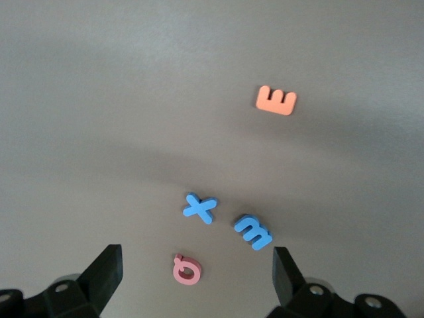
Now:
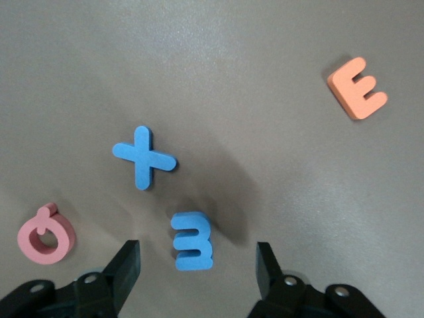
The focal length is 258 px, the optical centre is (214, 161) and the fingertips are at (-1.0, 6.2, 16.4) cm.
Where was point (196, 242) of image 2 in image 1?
[255, 231]
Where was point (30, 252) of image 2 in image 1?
[184, 281]
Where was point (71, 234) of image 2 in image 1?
[197, 264]
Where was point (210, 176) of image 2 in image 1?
[237, 195]
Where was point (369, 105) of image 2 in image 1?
[287, 104]
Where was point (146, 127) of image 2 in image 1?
[190, 194]
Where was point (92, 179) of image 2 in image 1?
[186, 232]
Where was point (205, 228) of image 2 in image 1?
[254, 222]
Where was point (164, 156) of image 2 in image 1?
[208, 201]
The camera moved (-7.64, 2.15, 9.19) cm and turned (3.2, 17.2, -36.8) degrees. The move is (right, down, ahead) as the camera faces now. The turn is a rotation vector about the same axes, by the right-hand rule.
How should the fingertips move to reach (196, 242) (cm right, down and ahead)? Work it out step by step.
Same point in image 1: (255, 231)
Lens distortion: small
With the camera's turn undone = (255, 231) rotated by (-3.2, -17.2, 36.8) degrees = (125, 234)
Shift in x = 125 - 196 = -71 px
Pixels from centre = 125 - 214 = -89 px
Depth = (focal length * move right - pixels from centre * move ahead) / shift = (258 * (-7.64) - (-89) * 9.19) / (-71) = (-1971.12 - (-817.91)) / (-71) = -1153.21 / (-71) = 16.2 cm
Right of the camera = (x - centre x) * depth / focal length = (196 - 214) * 16.2 / 258 = -1.1 cm
Down from the camera = (y - centre y) * depth / focal length = (242 - 161) * 16.2 / 258 = 5.1 cm
From the fingertips = (right, down, depth) - fingertips = (-1.1, 5.1, 16.2) - (-1.0, 6.2, 16.4) = (-0.1, -1.1, -0.2) cm
Between the fingers? maybe
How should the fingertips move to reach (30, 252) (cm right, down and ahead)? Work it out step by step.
Same point in image 1: (184, 281)
Lens distortion: small, but there's too little parallax to triangulate reliably
Depth by eye ≈ 16.3 cm
Right of the camera = (x - centre x) * depth / focal length = (30 - 214) * 16.3 / 258 = -11.6 cm
Down from the camera = (y - centre y) * depth / focal length = (252 - 161) * 16.3 / 258 = 5.7 cm
From the fingertips = (right, down, depth) - fingertips = (-11.6, 5.7, 16.3) - (-1.0, 6.2, 16.4) = (-10.6, -0.5, -0.1) cm
Between the fingers? no
